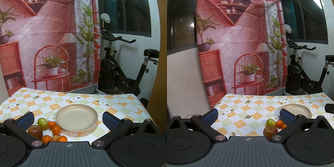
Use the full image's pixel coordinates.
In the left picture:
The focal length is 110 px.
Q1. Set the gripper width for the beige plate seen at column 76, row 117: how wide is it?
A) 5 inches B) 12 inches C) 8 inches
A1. C) 8 inches

